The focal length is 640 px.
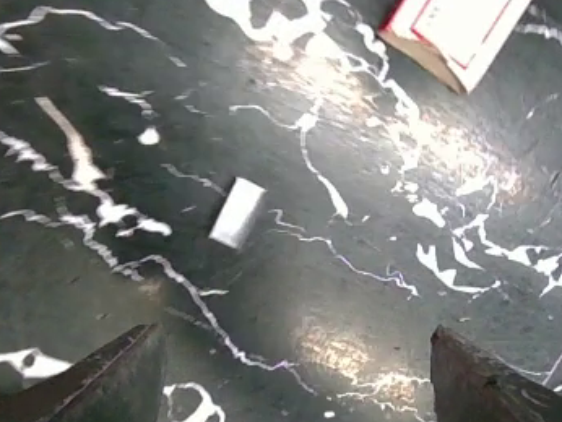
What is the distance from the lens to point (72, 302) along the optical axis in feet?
0.788

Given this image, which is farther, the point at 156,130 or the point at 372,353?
the point at 372,353

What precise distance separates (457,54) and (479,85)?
0.067 ft

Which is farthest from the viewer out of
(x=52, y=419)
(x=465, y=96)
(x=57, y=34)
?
(x=465, y=96)

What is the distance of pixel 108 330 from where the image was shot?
0.243 m

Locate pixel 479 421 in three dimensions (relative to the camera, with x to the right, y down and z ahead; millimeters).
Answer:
(34, 36, 106)

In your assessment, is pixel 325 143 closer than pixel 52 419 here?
No

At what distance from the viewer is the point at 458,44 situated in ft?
0.759

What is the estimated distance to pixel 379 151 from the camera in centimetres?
24.5

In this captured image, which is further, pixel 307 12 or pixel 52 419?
pixel 307 12

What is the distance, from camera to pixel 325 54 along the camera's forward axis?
0.237 meters

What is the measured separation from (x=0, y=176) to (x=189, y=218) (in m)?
0.068

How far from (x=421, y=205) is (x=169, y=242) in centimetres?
9.9

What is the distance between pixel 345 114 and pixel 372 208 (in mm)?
38

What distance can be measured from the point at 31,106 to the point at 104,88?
2.6cm

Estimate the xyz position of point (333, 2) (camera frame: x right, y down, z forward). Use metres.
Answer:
(0.019, -0.075, 0.234)

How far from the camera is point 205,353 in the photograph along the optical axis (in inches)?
9.81

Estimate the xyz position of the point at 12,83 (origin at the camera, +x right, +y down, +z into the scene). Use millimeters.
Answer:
(-93, -44, 226)

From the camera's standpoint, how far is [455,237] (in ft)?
0.833

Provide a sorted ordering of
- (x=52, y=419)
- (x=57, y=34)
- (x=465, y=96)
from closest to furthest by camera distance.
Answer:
(x=52, y=419)
(x=57, y=34)
(x=465, y=96)

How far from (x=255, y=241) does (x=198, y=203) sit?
2.6 cm

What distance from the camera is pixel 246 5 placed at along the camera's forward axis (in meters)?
0.231

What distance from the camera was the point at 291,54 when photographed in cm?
23.5
